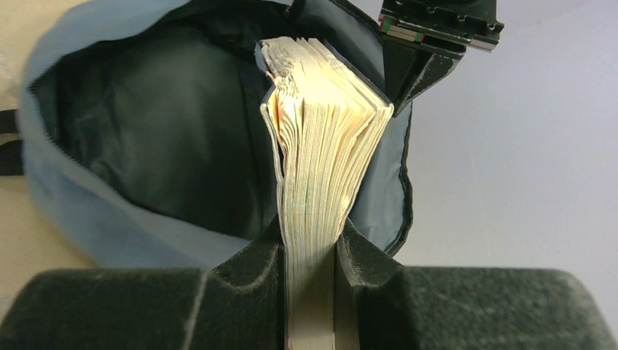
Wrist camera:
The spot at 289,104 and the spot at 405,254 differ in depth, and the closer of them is the spot at 289,104.
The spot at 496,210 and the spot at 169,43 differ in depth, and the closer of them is the spot at 169,43.
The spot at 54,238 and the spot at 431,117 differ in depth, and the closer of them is the spot at 54,238.
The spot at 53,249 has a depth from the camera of 230 mm.
